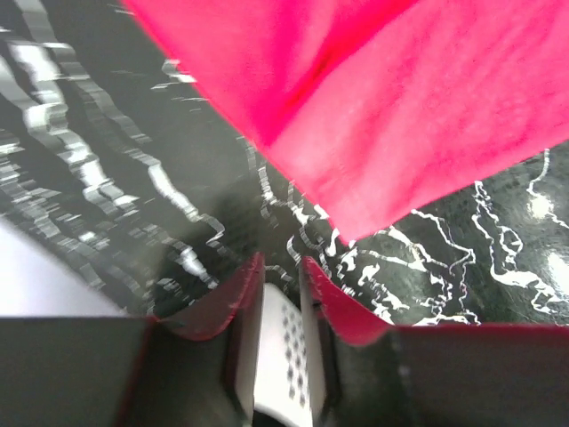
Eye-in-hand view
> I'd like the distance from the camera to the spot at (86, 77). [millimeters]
194 mm
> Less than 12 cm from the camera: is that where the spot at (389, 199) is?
no
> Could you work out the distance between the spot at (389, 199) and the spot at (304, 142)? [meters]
0.065 m
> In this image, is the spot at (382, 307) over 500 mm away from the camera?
no
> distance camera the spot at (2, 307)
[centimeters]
29.8 cm
